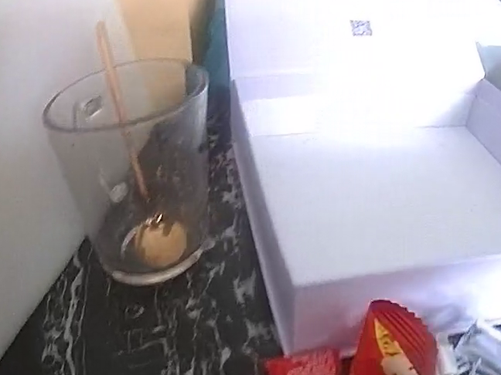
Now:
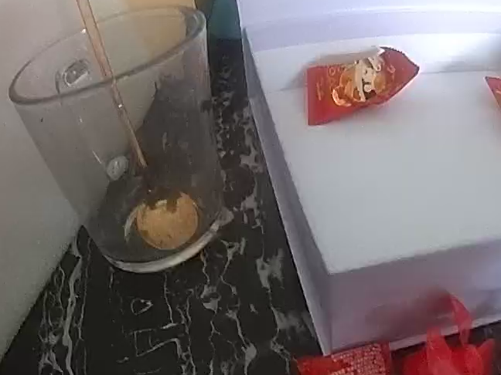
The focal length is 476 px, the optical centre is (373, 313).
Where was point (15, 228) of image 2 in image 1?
[29, 235]
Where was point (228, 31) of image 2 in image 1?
[218, 78]
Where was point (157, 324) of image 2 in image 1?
[148, 327]
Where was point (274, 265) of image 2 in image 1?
[247, 285]
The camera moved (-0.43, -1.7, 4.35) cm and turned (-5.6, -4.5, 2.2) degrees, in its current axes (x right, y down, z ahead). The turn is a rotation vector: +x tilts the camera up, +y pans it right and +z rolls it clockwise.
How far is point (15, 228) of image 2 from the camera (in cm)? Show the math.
Match in image 1: (29, 235)
Lens distortion: too large to triangulate
Depth by eye ≈ 18.3 cm
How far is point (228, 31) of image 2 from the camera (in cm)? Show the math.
Match in image 1: (218, 78)
Lens distortion: too large to triangulate
Depth by eye ≈ 34.0 cm
